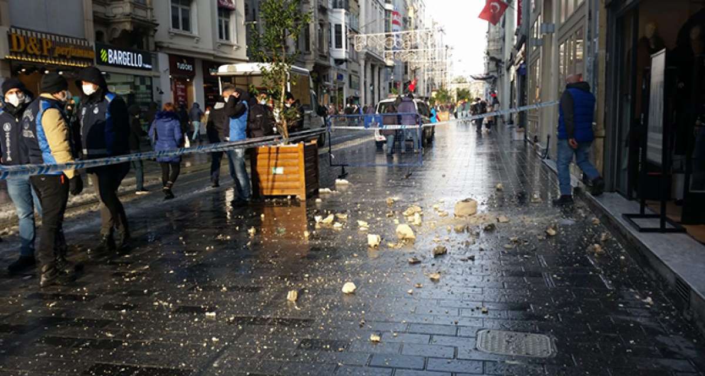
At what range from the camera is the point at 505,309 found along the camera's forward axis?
4406 millimetres

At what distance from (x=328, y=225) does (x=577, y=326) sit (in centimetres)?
408

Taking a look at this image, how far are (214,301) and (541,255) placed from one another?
3.23 metres

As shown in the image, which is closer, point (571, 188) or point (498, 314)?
point (498, 314)

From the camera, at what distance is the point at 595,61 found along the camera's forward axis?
859cm

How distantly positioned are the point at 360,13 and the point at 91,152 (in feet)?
187

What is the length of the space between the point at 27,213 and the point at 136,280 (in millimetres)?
1623

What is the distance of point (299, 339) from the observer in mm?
3947

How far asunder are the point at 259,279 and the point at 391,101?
1537 cm

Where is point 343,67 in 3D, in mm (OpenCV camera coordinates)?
(-836, -11061, 53750)

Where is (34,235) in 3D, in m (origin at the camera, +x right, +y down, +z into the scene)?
(-3.30, 0.49, 6.08)

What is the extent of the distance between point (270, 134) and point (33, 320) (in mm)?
6463

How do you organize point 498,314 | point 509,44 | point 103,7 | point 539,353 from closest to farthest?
point 539,353
point 498,314
point 103,7
point 509,44

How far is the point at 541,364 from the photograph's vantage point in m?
3.46

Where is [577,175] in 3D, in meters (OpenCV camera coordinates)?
(4.02, -0.22, 10.48)

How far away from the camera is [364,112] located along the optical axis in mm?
45156

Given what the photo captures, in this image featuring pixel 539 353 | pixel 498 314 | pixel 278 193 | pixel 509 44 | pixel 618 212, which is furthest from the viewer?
pixel 509 44

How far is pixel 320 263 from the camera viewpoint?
18.9 feet

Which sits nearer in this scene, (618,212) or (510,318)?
(510,318)

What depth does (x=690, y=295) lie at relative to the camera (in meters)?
4.12

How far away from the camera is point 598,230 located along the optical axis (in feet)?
22.5

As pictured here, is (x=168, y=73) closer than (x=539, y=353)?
No

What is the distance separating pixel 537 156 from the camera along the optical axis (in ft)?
53.1
